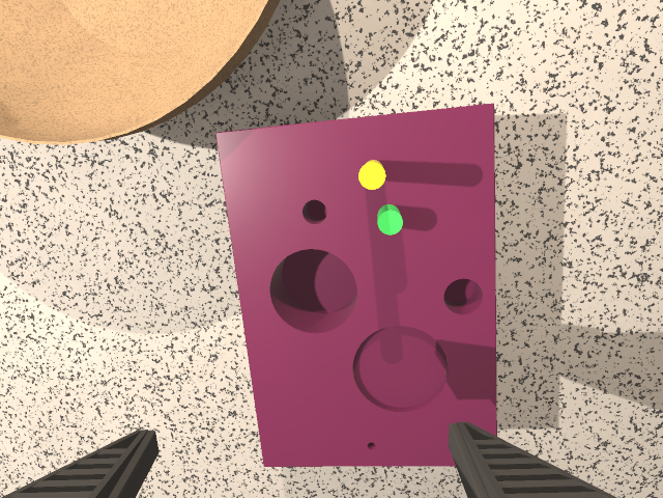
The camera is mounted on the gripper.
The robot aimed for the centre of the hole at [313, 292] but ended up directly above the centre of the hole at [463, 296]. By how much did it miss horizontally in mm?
Around 81 millimeters
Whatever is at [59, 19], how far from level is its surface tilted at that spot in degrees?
Around 41°
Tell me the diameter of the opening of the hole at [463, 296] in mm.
Around 20 millimeters
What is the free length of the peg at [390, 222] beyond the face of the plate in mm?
Around 23 millimeters
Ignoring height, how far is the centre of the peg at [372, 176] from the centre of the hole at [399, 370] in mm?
Around 112 millimeters
